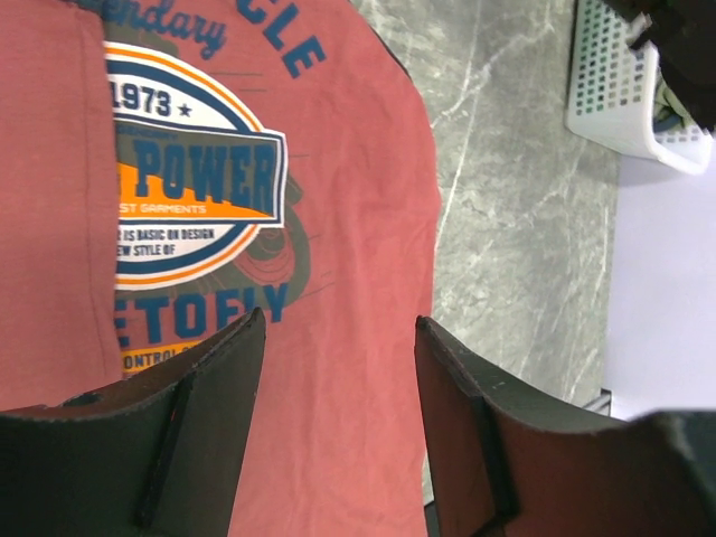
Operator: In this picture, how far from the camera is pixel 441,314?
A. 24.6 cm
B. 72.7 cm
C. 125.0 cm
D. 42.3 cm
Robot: D
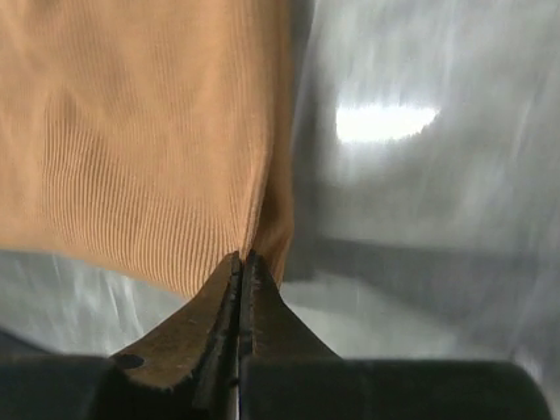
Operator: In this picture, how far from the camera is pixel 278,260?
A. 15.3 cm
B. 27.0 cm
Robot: A
